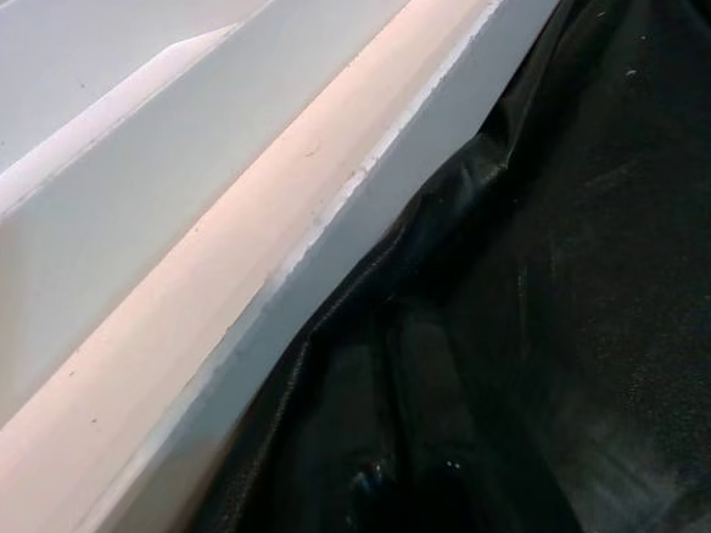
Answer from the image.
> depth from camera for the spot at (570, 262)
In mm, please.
Around 93 millimeters.
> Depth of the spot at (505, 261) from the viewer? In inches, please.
Estimated at 3.7 inches.
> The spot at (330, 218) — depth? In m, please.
Close to 0.082 meters.
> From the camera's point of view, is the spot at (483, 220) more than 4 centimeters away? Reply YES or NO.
YES
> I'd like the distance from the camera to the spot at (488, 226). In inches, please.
The camera is 3.8 inches from the spot at (488, 226).
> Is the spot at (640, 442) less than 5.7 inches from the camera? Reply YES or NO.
YES
